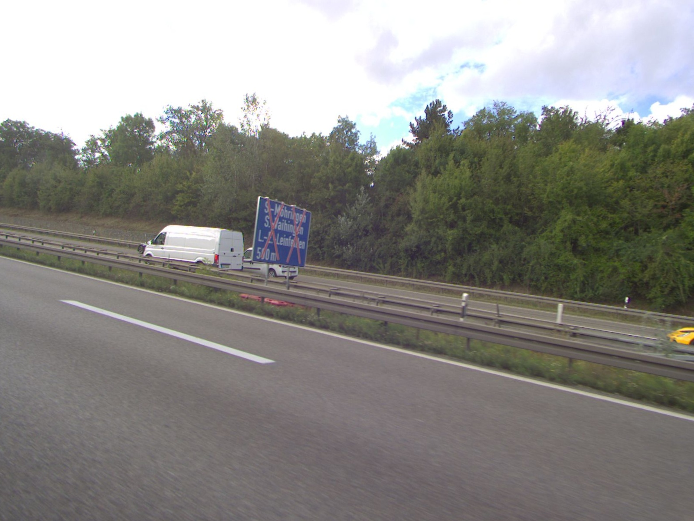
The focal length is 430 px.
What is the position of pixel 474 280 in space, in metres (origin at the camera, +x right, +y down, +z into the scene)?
(9.08, 1.37, 30.35)

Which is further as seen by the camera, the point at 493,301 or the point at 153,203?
the point at 153,203

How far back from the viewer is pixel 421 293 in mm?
26055

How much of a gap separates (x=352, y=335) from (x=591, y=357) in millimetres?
4918

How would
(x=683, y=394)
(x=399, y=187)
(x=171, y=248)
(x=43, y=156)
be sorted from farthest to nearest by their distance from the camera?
1. (x=43, y=156)
2. (x=399, y=187)
3. (x=171, y=248)
4. (x=683, y=394)

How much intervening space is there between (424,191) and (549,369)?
26080 millimetres

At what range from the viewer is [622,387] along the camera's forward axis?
753 centimetres

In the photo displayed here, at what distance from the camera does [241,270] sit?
2214cm

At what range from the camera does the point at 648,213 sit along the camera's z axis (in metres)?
27.4

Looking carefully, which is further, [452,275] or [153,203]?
[153,203]

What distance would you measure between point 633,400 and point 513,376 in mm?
1863

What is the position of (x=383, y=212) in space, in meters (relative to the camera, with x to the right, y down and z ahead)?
(3.11, -3.87, 36.54)

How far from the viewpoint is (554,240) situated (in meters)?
28.7

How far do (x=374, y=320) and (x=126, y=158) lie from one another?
62464 mm

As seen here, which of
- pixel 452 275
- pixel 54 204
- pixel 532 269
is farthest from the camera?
pixel 54 204

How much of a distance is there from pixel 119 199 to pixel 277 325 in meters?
50.2

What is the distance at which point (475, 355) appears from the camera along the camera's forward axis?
8.76m

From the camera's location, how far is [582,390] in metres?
7.23

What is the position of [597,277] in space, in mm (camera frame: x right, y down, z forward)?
(15816, 1018, 26919)

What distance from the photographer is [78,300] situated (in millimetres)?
9739

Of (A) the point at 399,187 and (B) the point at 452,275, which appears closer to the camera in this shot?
(B) the point at 452,275

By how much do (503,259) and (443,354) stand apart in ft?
77.9

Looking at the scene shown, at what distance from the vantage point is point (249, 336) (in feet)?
26.5
